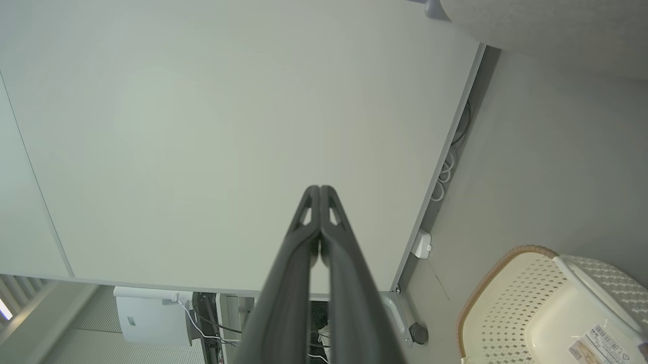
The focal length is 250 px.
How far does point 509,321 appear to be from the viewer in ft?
1.520

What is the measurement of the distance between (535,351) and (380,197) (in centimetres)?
48.1

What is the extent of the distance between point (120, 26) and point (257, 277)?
80.3 cm

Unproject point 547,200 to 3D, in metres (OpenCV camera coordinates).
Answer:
(0.449, 0.042, 0.474)

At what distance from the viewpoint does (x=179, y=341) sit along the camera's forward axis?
108.2 centimetres

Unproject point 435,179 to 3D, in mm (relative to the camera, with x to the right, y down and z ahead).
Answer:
(346, -2, 750)

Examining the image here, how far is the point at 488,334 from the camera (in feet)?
1.527

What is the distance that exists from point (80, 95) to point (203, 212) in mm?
414

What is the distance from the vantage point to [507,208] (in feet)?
1.855

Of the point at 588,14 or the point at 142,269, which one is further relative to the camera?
the point at 142,269

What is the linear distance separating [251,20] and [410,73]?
388 mm

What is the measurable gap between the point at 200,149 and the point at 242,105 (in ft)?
0.557

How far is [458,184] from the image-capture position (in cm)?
74.5

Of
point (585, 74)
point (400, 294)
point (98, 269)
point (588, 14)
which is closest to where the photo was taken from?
point (588, 14)

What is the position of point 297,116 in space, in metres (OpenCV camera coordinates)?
(-0.062, -0.162, 0.633)

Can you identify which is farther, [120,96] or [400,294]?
[400,294]

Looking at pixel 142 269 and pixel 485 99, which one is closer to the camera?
pixel 485 99

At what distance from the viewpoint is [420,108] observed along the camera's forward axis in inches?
25.63

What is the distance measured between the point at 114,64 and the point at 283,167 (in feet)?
1.498

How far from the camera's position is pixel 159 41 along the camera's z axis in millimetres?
535

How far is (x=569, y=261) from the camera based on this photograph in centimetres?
29.4

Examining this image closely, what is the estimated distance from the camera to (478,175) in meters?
0.666

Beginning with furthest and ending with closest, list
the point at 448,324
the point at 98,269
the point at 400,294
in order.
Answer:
the point at 400,294 → the point at 98,269 → the point at 448,324
